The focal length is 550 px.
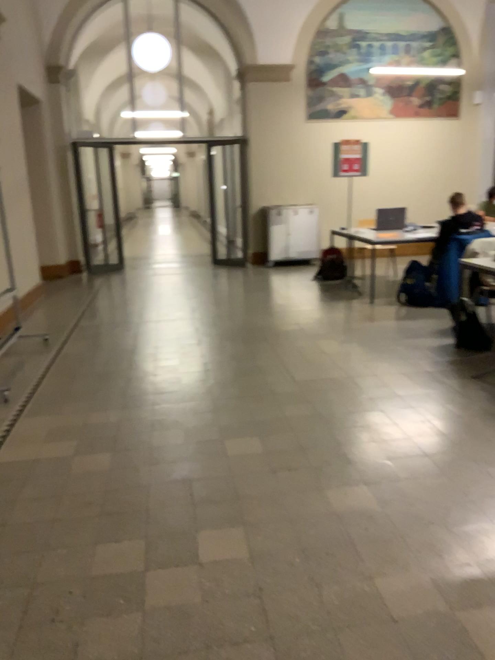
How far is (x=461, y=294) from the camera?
15.4 ft

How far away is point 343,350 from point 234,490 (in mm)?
2213

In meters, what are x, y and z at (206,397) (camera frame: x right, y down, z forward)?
(-0.26, 0.49, 3.63)

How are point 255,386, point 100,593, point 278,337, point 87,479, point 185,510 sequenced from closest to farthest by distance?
1. point 100,593
2. point 185,510
3. point 87,479
4. point 255,386
5. point 278,337

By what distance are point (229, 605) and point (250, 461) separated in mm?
971

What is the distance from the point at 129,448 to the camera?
2.95 m

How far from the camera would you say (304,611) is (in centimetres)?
181

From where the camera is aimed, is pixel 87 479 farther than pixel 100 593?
Yes

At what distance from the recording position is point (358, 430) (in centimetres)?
310

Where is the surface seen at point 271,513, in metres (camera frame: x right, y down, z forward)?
(0.10, 0.81, 2.35)

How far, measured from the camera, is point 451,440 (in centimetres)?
294

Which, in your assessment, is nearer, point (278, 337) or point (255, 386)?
point (255, 386)

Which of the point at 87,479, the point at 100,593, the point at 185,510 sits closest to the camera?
the point at 100,593

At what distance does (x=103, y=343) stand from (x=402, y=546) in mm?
3375

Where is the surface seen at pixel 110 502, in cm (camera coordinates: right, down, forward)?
(-60, 80, 245)

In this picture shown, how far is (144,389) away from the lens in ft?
12.4

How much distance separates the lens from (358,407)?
134 inches

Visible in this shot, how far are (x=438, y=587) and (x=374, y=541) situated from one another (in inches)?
12.1

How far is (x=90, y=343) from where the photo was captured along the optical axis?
16.0 feet

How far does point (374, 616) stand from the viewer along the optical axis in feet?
5.85

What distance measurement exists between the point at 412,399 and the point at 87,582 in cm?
228

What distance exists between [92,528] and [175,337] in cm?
277

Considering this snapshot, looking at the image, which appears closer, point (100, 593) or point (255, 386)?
point (100, 593)
